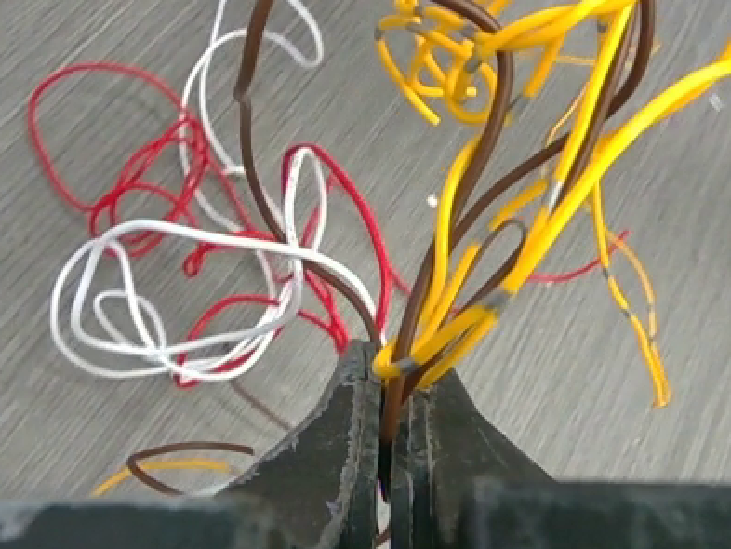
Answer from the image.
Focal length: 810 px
depth reading for the spot at column 638, row 283 = 14 in.
depth reading for the spot at column 577, row 391 = 13 in.
depth reading for the spot at column 149, row 144 = 12 in.
